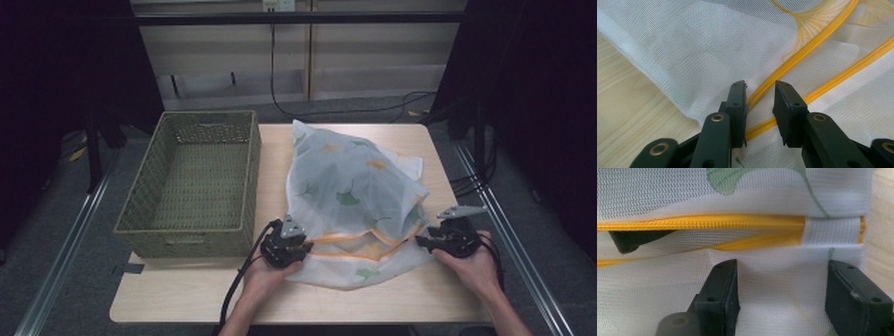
> Depth to the point at column 687, row 180, please. Answer in centimeters. Reply in plain English.
The point at column 687, row 180 has a depth from the camera of 11.8 centimetres.
> Say the depth of the point at column 798, row 168. Answer in centimeters. Reply in plain English.
The distance from the camera to the point at column 798, row 168 is 11.9 centimetres.
> From the camera, how far is the point at column 732, row 197? Answer in centimeters. Reply in plain English.
Relative to the camera, the point at column 732, row 197 sits at a depth of 12.0 centimetres.
> Work out how far the point at column 674, row 234 is from the camera's viewpoint. Answer in centimeters. Reply in plain English.
The z-distance from the camera to the point at column 674, row 234 is 11.3 centimetres.
> i need the depth for the point at column 638, row 210
Answer in centimeters. Reply in plain English.
The point at column 638, row 210 appears at a camera distance of 12.2 centimetres.
